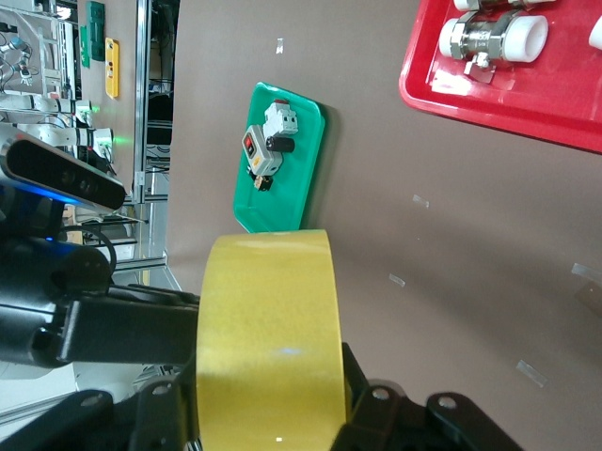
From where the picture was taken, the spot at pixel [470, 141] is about 17.6 inches away.
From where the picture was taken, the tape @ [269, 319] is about 4.9 inches away.
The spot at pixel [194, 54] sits 45.9 inches from the camera.
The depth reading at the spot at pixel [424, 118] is 19.6 inches.
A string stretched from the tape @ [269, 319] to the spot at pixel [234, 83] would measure 36.8 inches.
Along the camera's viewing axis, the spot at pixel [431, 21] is 17.8 inches out.
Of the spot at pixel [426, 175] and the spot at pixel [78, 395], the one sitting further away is the spot at pixel [426, 175].
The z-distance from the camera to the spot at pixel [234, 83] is 37.4 inches.
